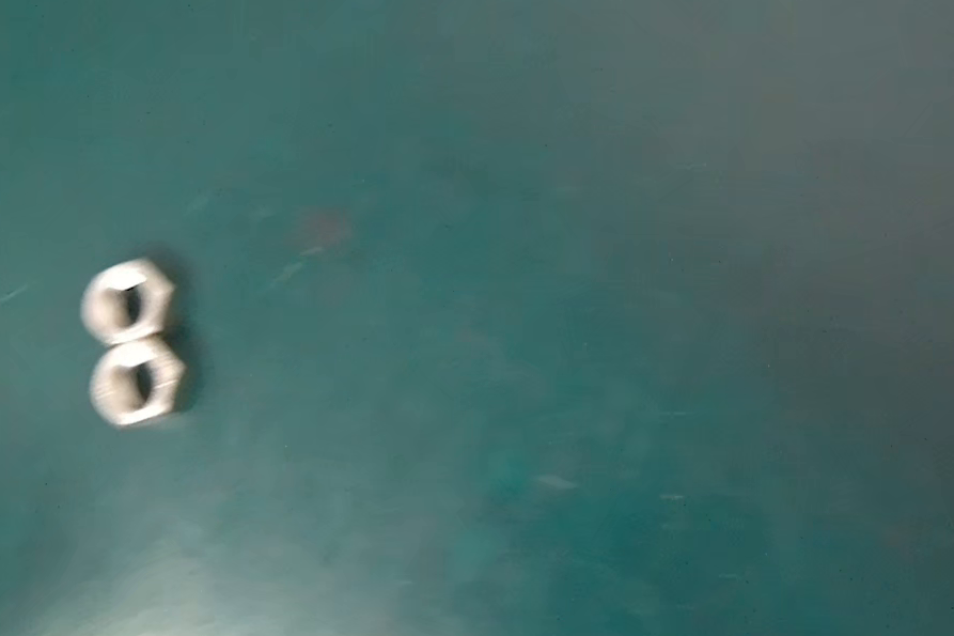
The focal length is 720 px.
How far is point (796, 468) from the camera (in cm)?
22.1
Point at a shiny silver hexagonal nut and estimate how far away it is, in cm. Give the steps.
Pixel: (131, 402)
Edge pixels: (91, 390), (183, 375)
Size in the image = sqrt((183 - 91)^2 + (390 - 375)^2) = 93 px
Real size: about 2.8 cm
Depth = focal length * real size / size in the image = 720 * 2.8 / 93 = 21.7 cm
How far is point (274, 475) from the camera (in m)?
0.230
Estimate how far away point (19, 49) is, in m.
0.259
